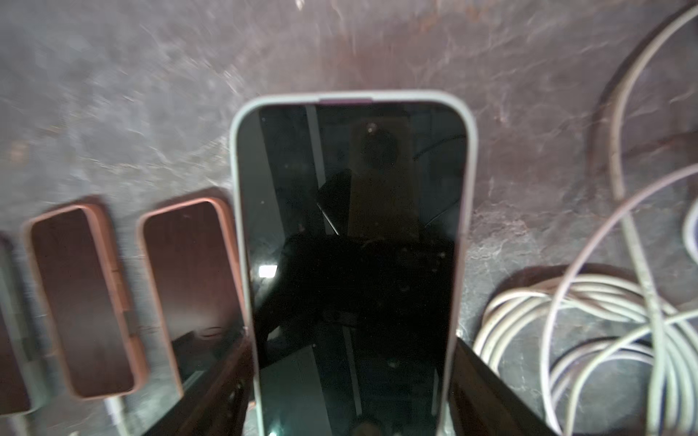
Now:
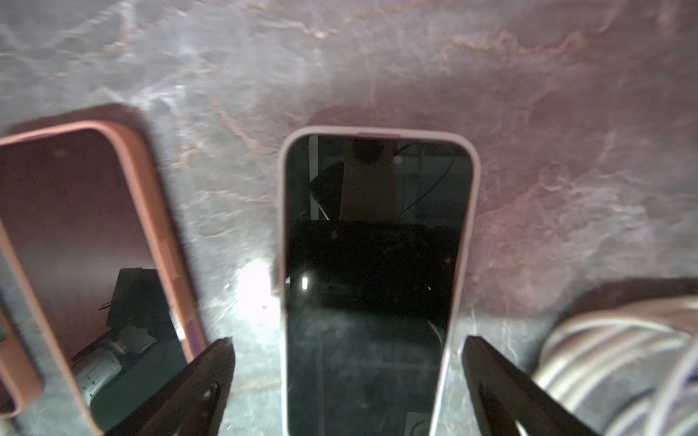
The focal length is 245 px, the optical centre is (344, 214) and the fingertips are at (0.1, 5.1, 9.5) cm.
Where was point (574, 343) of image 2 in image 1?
[496, 313]
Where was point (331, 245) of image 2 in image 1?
[328, 258]
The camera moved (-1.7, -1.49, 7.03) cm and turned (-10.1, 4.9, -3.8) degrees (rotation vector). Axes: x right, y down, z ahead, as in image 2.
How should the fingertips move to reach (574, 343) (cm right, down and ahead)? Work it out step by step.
In image 1: (496, 313)
Lens distortion: small
Without the rotation = (496, 313) rotated by (10.1, -4.9, 3.8) degrees = (456, 271)
Parallax in x = 456 - 574 = -118 px
Pixels from centre = 456 - 344 = 112 px
Depth = (focal length × move right - pixels from centre × move ahead) / parallax = (245 × (-1.7) - 112 × 7.03) / (-118) = (-416.5 - 787.36) / (-118) = -1203.86 / (-118) = 10.2 cm
Right of the camera ≈ 9.6 cm
Down from the camera ≈ 5.0 cm
Offset = (right, down, depth) - fingertips = (9.6, 5.0, 10.2) - (0.1, 5.1, 9.5) = (9.5, -0.1, 0.7) cm
If I closed now, would that point be between the fingertips? no
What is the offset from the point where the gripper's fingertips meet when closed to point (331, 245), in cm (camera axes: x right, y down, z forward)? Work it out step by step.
In image 1: (328, 258)
Lens distortion: small, but non-square pixels can throw off triangulation
Depth by eye ≈ 10.3 cm
Right of the camera = (x - centre x) × depth / focal length = (331 - 344) × 10.3 / 245 = -0.5 cm
Down from the camera = (y - centre y) × depth / focal length = (245 - 214) × 10.3 / 245 = 1.3 cm
Offset = (right, down, depth) - fingertips = (-0.5, 1.3, 10.3) - (0.1, 5.1, 9.5) = (-0.6, -3.8, 0.8) cm
If I closed now, would that point be between the fingertips? no
